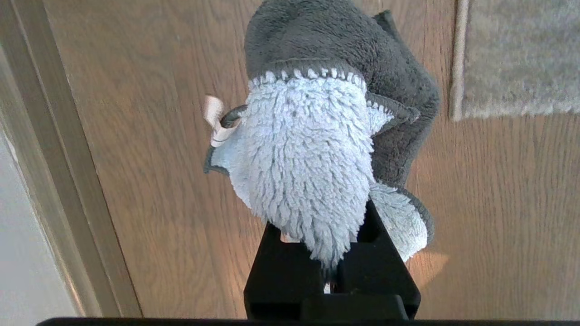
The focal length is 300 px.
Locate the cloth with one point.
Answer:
(312,167)

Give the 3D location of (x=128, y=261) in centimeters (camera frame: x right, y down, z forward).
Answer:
(-21.0, 12.1, 38.6)

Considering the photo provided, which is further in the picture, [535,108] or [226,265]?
[226,265]

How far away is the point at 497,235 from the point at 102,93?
1.550 ft

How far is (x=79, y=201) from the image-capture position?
0.32 metres

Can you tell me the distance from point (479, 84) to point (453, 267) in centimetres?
22.3

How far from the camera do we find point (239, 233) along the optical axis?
365mm

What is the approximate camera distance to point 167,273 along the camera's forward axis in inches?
15.40

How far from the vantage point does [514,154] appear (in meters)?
0.31

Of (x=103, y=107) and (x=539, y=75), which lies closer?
(x=539, y=75)

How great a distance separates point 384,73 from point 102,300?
15.52 inches

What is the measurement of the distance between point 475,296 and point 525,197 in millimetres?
146

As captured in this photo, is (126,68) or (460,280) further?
(460,280)

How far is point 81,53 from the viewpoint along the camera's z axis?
0.29m

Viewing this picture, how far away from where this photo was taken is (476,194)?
0.33 metres

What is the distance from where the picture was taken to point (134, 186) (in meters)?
0.35

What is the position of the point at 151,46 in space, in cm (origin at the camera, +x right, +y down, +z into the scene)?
(-13.6, -12.0, 29.1)

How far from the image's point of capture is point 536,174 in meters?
0.32
